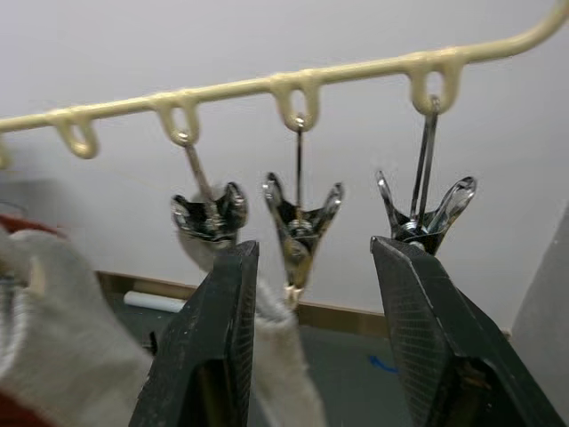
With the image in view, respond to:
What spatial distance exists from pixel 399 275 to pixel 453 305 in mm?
18

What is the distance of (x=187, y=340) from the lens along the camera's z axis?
0.209 ft

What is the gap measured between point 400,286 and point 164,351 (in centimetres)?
5.5

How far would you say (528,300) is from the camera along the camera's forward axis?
0.863 meters

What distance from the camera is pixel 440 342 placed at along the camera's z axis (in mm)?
64

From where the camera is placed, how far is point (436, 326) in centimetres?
6.6

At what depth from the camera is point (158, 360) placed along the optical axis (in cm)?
6.3

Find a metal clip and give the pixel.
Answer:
(300,223)

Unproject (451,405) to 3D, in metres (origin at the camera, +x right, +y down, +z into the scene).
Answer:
(0.031, 0.036, 0.065)

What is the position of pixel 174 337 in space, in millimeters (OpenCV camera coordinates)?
(-21, 24, 66)

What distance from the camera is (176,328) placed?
68 mm

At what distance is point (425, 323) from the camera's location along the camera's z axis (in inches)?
2.76

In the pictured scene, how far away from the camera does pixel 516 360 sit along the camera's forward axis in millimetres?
60

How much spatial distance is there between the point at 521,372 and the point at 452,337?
0.039 feet

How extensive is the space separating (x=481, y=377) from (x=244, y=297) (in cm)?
4.7
